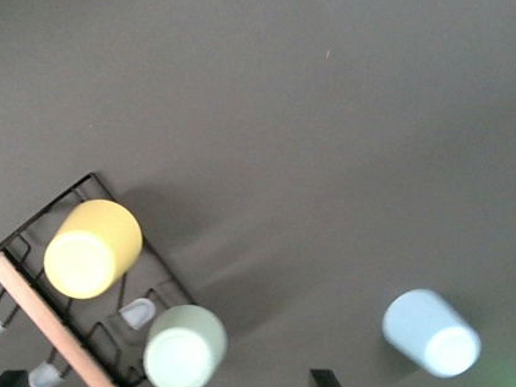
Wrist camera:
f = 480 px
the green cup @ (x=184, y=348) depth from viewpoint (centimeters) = 38.8
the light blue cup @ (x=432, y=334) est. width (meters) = 0.072
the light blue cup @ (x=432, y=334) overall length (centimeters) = 10.5
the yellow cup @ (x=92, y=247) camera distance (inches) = 14.5
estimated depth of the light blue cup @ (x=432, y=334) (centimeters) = 48.8
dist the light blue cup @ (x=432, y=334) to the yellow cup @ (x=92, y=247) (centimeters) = 36.1
